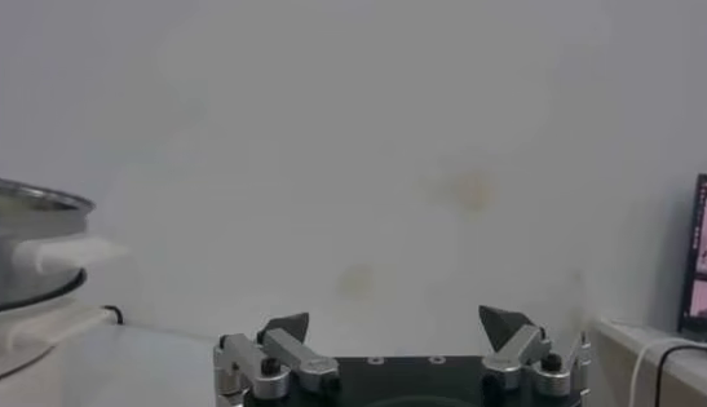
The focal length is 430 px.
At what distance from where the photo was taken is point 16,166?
717 mm

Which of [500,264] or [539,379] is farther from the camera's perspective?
[500,264]

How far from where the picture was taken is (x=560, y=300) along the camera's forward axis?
2.207 ft

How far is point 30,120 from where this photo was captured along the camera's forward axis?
72.3 cm

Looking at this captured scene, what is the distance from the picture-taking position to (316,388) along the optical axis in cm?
14.7

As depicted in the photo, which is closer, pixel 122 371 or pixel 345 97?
pixel 122 371

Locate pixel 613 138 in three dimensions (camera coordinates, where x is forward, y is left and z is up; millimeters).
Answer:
(661, -417, 104)

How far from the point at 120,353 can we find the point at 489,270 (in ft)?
1.830

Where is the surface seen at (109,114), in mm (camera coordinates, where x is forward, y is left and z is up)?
(724, 400, 146)

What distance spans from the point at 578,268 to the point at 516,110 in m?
0.275

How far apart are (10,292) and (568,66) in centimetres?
73.9

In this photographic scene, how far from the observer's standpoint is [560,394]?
0.144 meters

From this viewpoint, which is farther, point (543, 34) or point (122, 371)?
point (543, 34)

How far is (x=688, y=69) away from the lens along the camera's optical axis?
65.5cm

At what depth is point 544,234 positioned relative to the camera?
67.0 cm

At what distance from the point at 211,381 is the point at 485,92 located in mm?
579

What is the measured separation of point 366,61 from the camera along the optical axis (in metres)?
0.676
